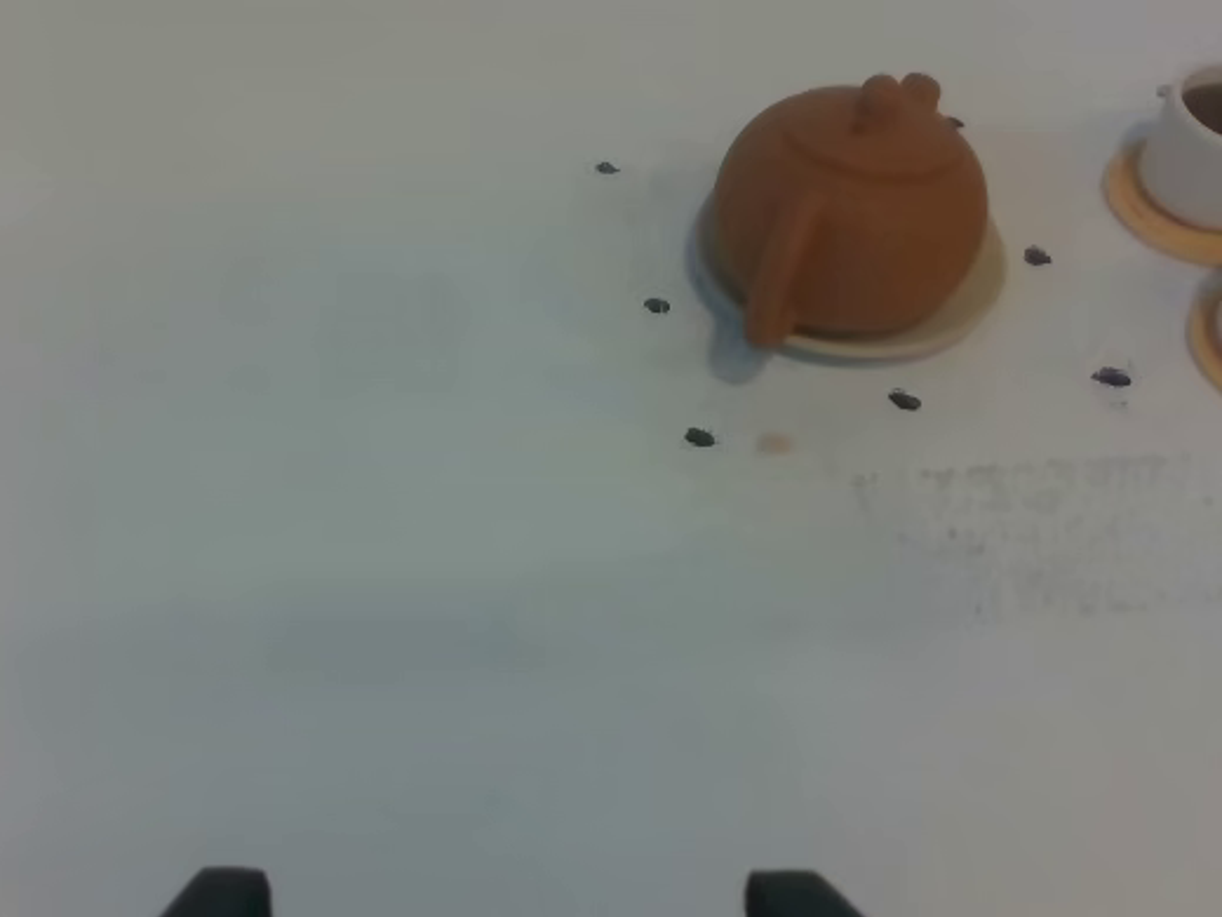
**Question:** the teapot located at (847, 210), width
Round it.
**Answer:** Roughly 0.08 m.

